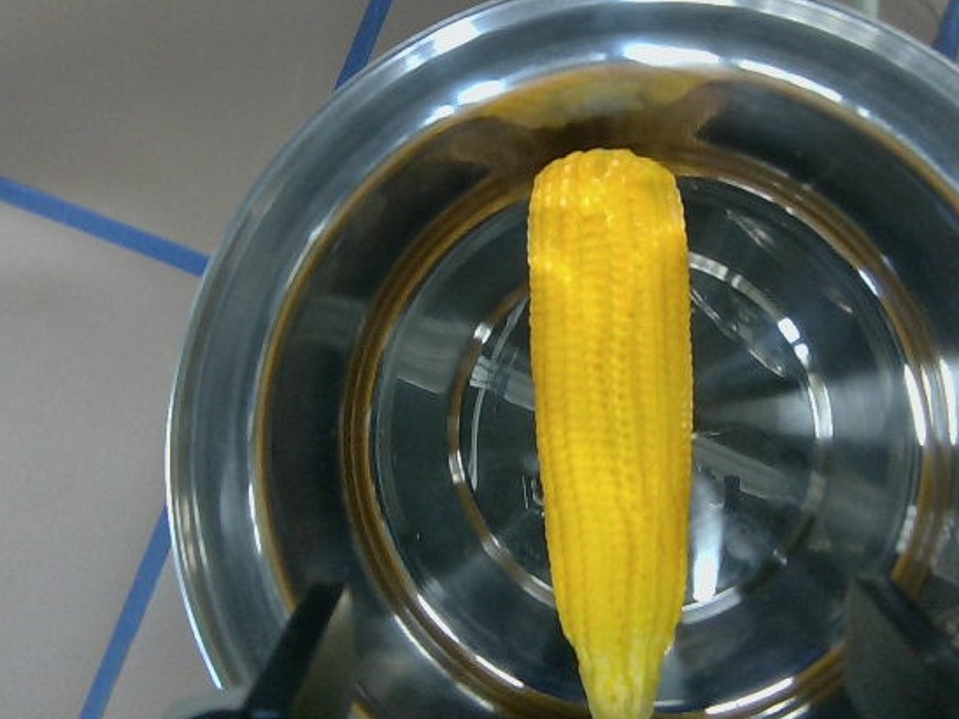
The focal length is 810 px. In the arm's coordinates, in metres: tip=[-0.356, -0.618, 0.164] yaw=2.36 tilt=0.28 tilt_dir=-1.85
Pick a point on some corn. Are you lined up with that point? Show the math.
Corn: at (607, 248)
Where the gripper would land: (607, 544)
Gap right in the picture: about 0.002 m
Gap up in the picture: about 0.085 m
Picture right, in the arm's axes = (cos(yaw), sin(yaw)) = (cos(2.36), sin(2.36)) = (-0.710, 0.704)
Picture up, in the arm's axes = (-sin(yaw), cos(yaw)) = (-0.704, -0.710)
Move = gap right * picture right + gap up * picture up = 0.002 * (-0.710, 0.704) + 0.085 * (-0.704, -0.710) = (-0.061, -0.059) m
Target = tip + move = (-0.356, -0.618) + (-0.061, -0.059) = (-0.417, -0.677) m
Length of the move = sqrt((-0.061)^2 + (-0.059)^2) = 0.085 m
Lined up (within 0.02 m)? 0.085 >= 0.02, so no
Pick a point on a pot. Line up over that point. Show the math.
Pot: at (887, 248)
Where the gripper would land: (607, 544)
Gap right in the picture: about 0.084 m
Gap up in the picture: about 0.085 m
Picture right, in the arm's axes = (cos(yaw), sin(yaw)) = (cos(2.36), sin(2.36)) = (-0.710, 0.704)
Picture up, in the arm's axes = (-sin(yaw), cos(yaw)) = (-0.704, -0.710)
Move = gap right * picture right + gap up * picture up = 0.084 * (-0.710, 0.704) + 0.085 * (-0.704, -0.710) = (-0.119, -0.001) m
Target = tip + move = (-0.356, -0.618) + (-0.119, -0.001) = (-0.475, -0.619) m
Length of the move = sqrt((-0.119)^2 + (-0.001)^2) = 0.119 m
Lined up before moving (within 0.02 m)? 0.119 >= 0.02, so no
